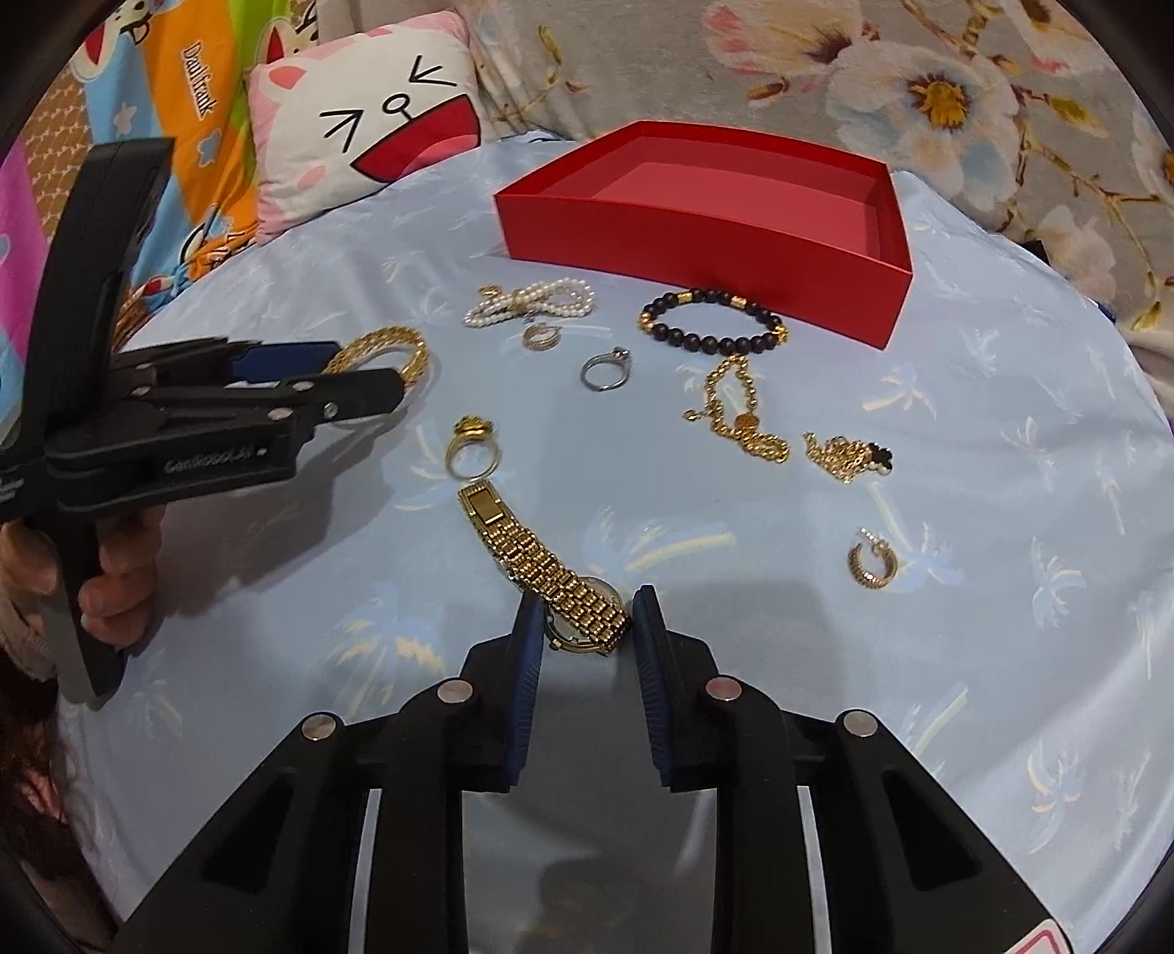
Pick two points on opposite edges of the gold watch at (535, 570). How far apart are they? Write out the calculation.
Real size ~ 1.3 cm
Edges: (521, 586), (552, 553)
Size in pixels = sqrt((552 - 521)**2 + (586 - 553)**2) = 45 px
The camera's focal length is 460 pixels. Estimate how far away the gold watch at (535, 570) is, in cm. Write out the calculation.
Distance = focal length * real size / size in pixels = 460 * 1.3 / 45 = 13.3 cm
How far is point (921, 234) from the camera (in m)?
0.260
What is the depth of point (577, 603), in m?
0.126
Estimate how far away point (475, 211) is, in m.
0.347
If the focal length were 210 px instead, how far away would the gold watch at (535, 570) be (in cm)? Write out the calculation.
Distance = focal length * real size / size in pixels = 210 * 1.3 / 45 = 6.1 cm
